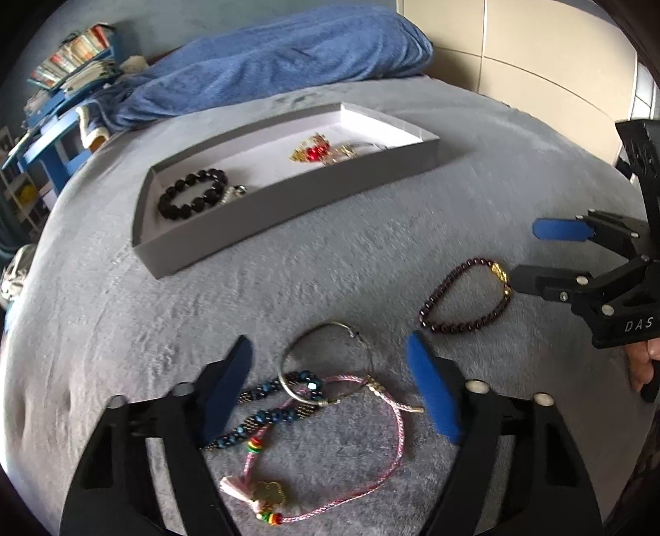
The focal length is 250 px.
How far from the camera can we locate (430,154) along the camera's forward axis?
225 millimetres

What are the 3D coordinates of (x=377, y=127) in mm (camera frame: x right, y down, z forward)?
(63, -192, 294)

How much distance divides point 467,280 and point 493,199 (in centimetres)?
12.1

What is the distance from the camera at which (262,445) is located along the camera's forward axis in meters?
0.098

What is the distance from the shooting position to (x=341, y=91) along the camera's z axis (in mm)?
561

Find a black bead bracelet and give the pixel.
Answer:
(192,200)

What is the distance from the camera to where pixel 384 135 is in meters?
0.290

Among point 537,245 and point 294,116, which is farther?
point 294,116

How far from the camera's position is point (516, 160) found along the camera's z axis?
10.77 inches

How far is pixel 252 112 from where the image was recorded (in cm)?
45.5

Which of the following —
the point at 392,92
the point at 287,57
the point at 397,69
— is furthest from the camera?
the point at 397,69

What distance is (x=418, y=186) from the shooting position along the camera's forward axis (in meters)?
0.222

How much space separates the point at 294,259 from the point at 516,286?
147mm

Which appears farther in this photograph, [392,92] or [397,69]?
[397,69]

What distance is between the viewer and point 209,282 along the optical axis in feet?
0.534

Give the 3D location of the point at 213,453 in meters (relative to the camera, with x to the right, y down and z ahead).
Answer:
(-0.058, 0.090, 0.093)

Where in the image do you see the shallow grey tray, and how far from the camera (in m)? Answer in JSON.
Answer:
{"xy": [289, 198], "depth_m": 0.181}

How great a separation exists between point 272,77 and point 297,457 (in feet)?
3.156

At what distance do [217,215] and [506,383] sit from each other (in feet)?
0.675
